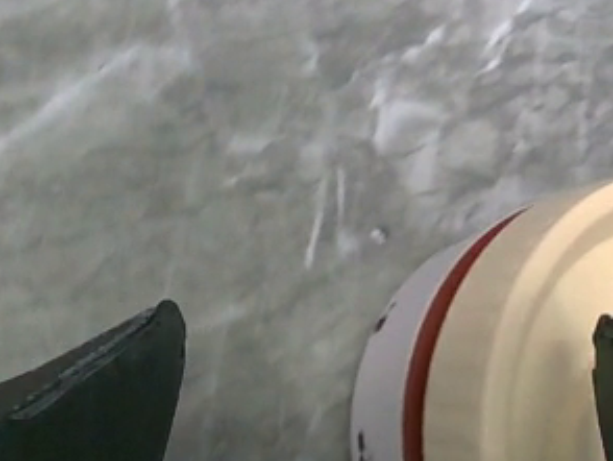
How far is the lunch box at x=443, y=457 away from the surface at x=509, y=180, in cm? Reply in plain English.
Close to 11 centimeters.
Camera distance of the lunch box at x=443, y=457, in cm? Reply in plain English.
15 centimeters.
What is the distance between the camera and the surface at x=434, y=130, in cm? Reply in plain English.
Roughly 24 centimeters from the viewpoint.
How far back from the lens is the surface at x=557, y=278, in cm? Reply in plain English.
Its depth is about 16 centimeters.
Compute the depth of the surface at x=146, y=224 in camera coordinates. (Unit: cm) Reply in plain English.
That's 21 centimeters.
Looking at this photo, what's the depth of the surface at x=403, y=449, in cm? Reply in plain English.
17 centimeters or so.
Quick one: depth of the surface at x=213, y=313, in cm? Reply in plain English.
Close to 21 centimeters.
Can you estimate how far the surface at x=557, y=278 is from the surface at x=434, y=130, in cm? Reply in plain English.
Close to 9 centimeters.
